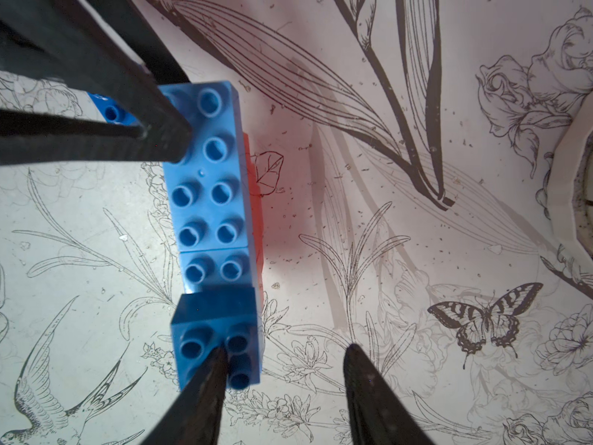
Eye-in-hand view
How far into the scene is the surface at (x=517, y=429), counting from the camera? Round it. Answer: 25 centimetres.
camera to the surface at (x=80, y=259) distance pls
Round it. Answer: 19 centimetres.
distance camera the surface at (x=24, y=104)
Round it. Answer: 16 centimetres.
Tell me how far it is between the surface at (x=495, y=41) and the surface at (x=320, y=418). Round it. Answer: 31 centimetres.
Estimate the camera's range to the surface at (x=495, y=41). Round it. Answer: 17 centimetres.
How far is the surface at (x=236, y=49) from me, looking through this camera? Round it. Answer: 16 centimetres.
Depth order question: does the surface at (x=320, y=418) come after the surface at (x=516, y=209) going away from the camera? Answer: Yep.
